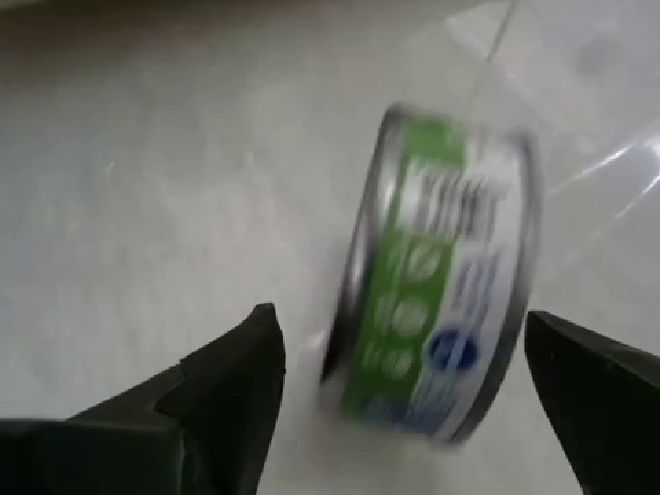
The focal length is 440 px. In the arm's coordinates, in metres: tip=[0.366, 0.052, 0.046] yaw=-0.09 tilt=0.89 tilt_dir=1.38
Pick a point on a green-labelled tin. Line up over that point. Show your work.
Green-labelled tin: pixel (439, 275)
Going straight down, the gripper lands at: (412, 325)
Gap right in the image: about 0.001 m
Gap up in the image: about 0.002 m
Image right, in the arm's axes = (cos(yaw), sin(yaw)) = (cos(-0.09), sin(-0.09)) = (0.996, -0.090)
Image up, in the arm's axes = (-sin(yaw), cos(yaw)) = (0.090, 0.996)
Move = gap right * image right + gap up * image up = 0.001 * (0.996, -0.090) + 0.002 * (0.090, 0.996) = (0.001, 0.002) m
New position = tip + move = (0.366, 0.052) + (0.001, 0.002) = (0.367, 0.054) m
Distance to move = sqrt(0.001^2 + 0.002^2) = 0.002 m
Lined up to begin with (within 0.02 m)? 0.002 < 0.02, so yes
